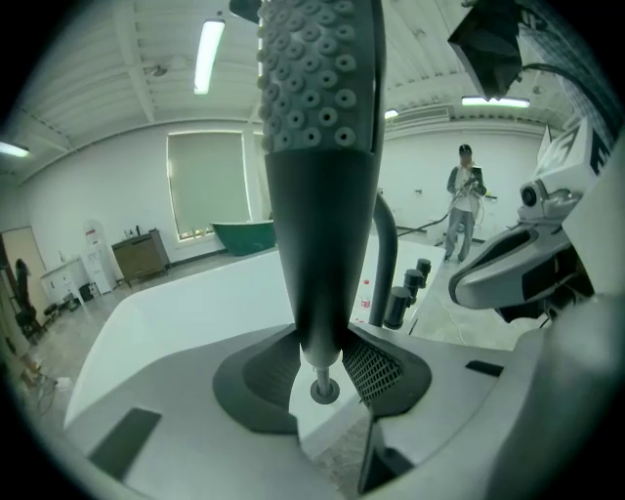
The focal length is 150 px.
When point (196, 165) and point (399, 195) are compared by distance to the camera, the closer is point (196, 165).
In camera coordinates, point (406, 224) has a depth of 3.68 metres.
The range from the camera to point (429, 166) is 2.77 metres.
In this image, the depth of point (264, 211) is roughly 3.37 metres.
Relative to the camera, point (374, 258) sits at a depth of 1.02 metres.
